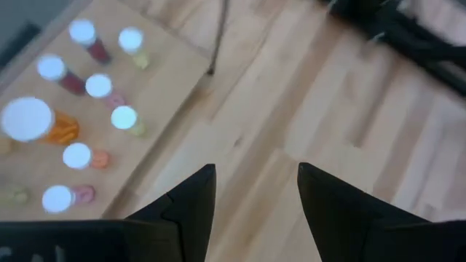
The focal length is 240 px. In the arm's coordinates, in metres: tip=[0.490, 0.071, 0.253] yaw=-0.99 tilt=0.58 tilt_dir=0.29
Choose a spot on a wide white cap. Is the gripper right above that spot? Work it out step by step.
Wide white cap: at (99, 82)
Going straight down, the gripper lands at: (211, 179)
Offset right in the image ≈ -0.134 m
Offset up in the image ≈ 0.104 m
Image right, in the arm's axes = (cos(yaw), sin(yaw)) = (cos(-0.99), sin(-0.99)) = (0.549, -0.836)
Image up, in the arm's axes = (-sin(yaw), cos(yaw)) = (0.836, 0.549)
Move = offset right * image right + offset up * image up = -0.134 * (0.549, -0.836) + 0.104 * (0.836, 0.549) = (0.013, 0.169) m
Goal = tip + move = (0.490, 0.071) + (0.013, 0.169) = (0.503, 0.240) m
Length of the move = sqrt(0.013^2 + 0.169^2) = 0.169 m
Lined up (within 0.02 m)? 0.169 >= 0.02, so no
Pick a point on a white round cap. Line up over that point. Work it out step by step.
White round cap: at (78, 152)
Going straight down, the gripper lands at: (211, 179)
Offset right in the image ≈ -0.147 m
Offset up in the image ≈ 0.027 m
Image right, in the arm's axes = (cos(yaw), sin(yaw)) = (cos(-0.99), sin(-0.99)) = (0.549, -0.836)
Image up, in the arm's axes = (-sin(yaw), cos(yaw)) = (0.836, 0.549)
Move = offset right * image right + offset up * image up = -0.147 * (0.549, -0.836) + 0.027 * (0.836, 0.549) = (-0.058, 0.138) m
Goal = tip + move = (0.490, 0.071) + (-0.058, 0.138) = (0.432, 0.209) m
Length of the move = sqrt((-0.058)^2 + 0.138^2) = 0.150 m
Lined up before the move (within 0.02 m)? 0.150 >= 0.02, so no
